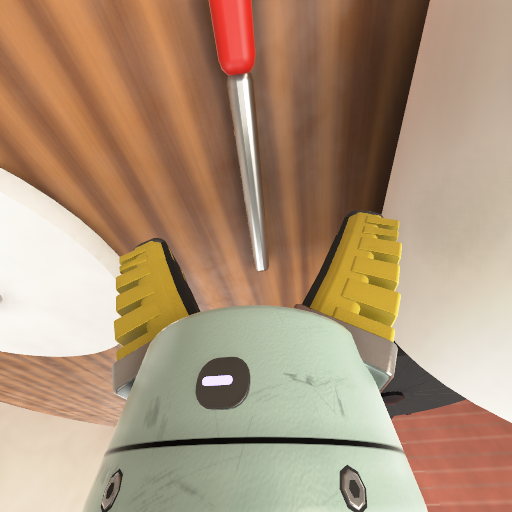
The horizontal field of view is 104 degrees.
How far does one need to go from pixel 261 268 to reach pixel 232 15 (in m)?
0.232

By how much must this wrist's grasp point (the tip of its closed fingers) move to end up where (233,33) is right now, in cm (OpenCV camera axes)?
(-1.4, -14.6, 1.4)

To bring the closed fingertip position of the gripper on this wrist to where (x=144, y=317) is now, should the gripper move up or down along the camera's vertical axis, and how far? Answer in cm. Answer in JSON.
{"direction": "down", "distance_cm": 2.6}

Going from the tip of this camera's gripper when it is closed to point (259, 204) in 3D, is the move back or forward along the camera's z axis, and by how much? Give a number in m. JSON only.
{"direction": "forward", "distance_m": 0.101}

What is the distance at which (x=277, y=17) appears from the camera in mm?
147

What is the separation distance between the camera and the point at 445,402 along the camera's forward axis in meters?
0.535

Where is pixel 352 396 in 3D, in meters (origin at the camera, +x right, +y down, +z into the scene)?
(0.018, 0.026, 0.037)

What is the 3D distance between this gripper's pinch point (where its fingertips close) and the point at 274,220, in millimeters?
146

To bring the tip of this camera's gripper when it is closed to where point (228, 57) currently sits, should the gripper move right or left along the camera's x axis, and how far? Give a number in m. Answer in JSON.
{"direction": "left", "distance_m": 0.019}

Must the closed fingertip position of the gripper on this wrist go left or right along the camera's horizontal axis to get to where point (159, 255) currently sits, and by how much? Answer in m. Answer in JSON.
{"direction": "left", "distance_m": 0.048}

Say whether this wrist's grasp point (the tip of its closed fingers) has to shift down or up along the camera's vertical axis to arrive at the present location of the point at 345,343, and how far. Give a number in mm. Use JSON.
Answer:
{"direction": "down", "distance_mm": 25}

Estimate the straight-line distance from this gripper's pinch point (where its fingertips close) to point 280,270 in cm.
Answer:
20.2

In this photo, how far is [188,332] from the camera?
45mm

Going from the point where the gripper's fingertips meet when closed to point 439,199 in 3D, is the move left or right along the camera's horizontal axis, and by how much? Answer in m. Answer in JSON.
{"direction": "right", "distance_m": 0.101}

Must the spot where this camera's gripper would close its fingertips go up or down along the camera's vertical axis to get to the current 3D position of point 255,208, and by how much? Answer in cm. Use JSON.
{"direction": "up", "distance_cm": 4.9}

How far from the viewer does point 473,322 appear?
0.116 meters

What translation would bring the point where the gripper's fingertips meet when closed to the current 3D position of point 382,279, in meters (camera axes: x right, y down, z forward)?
(0.044, 0.012, -0.051)

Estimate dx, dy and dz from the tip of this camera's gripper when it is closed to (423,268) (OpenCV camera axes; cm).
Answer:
(11.2, 1.2, 1.3)
